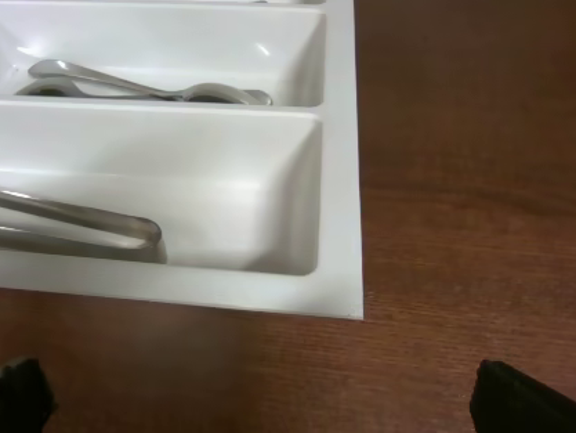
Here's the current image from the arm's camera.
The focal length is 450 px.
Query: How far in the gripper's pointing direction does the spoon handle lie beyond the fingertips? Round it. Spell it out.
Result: twenty-seven centimetres
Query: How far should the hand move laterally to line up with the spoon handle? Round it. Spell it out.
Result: left: fifteen centimetres
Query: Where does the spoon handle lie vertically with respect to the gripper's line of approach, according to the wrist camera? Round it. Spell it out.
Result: up: three centimetres
